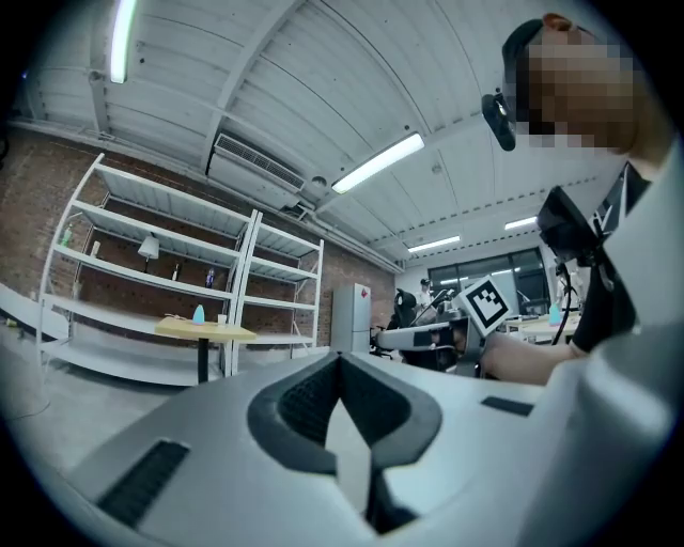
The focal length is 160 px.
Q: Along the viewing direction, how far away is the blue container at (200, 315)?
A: 88.0 centimeters
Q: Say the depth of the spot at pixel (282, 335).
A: 191.9 centimeters
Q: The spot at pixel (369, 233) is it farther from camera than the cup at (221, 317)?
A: yes
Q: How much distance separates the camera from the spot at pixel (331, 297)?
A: 313.9 centimeters
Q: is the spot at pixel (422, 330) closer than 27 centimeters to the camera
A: yes
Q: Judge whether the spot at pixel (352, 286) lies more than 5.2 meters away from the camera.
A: no
